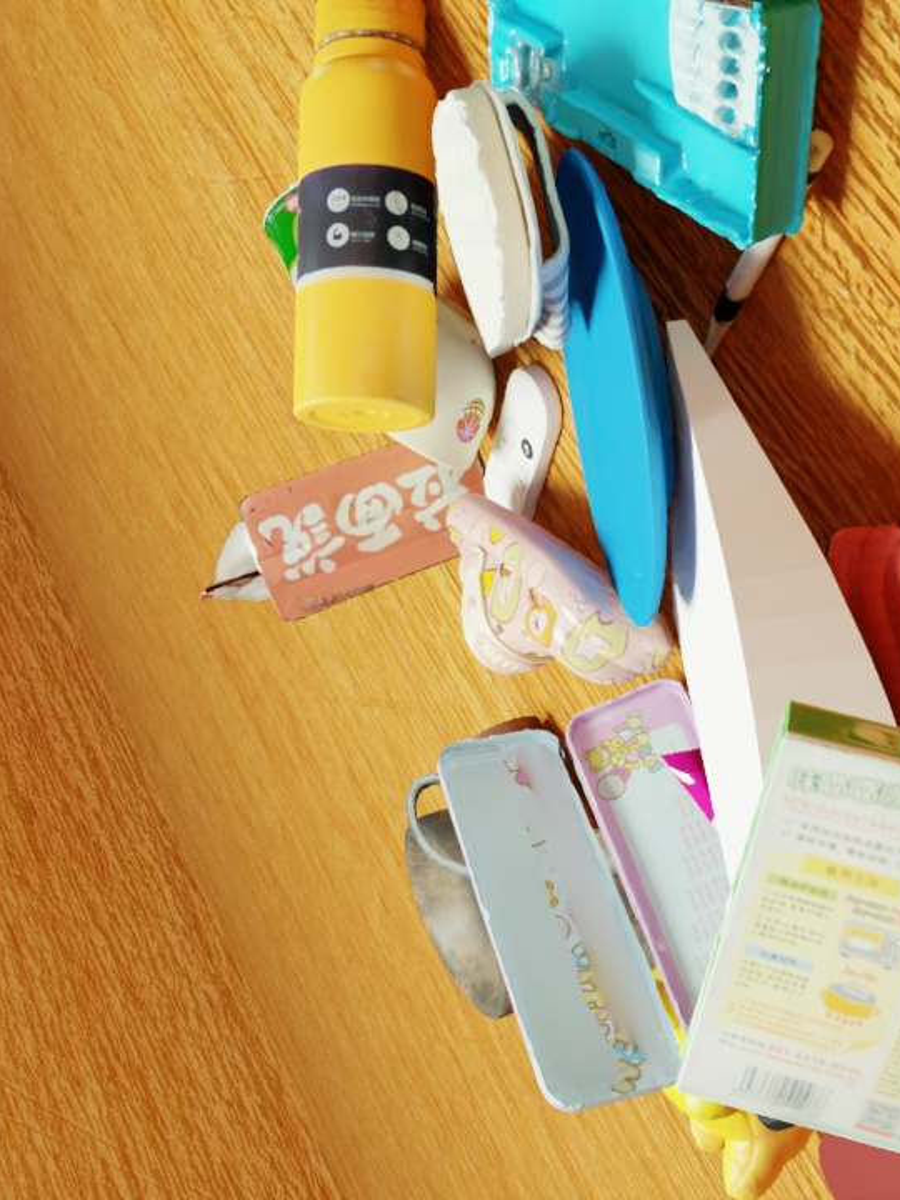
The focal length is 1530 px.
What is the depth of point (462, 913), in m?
1.129
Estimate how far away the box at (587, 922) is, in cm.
77.9
